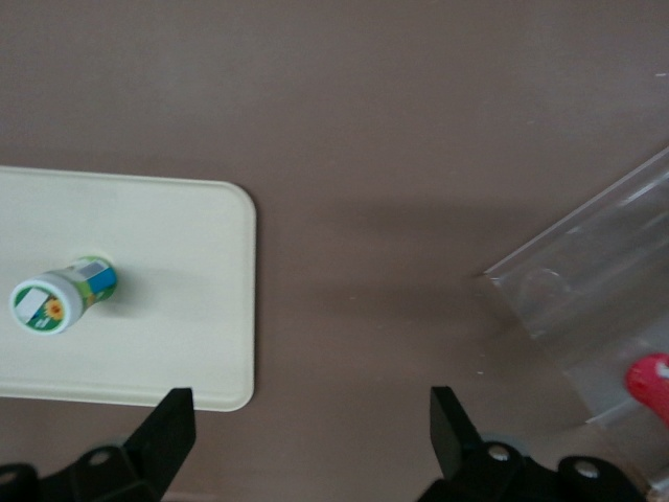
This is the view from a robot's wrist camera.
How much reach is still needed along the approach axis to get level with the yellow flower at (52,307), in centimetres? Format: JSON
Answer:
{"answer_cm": 20.1}
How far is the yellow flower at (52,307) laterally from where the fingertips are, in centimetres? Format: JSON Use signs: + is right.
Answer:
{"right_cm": -24.9}
